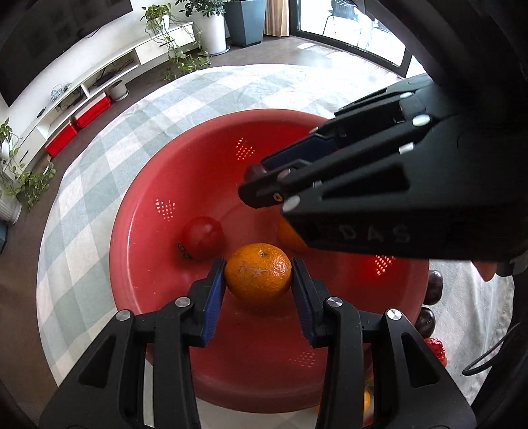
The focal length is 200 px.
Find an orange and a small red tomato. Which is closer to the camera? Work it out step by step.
Orange: at (257, 271), depth: about 10.0 cm
Small red tomato: at (202, 234), depth: about 13.9 cm
Depths: 10.0 < 13.9
Closer to the camera: orange
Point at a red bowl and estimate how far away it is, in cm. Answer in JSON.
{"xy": [259, 364], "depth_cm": 8.9}
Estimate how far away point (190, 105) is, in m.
0.26
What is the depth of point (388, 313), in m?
0.06
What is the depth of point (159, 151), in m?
0.14
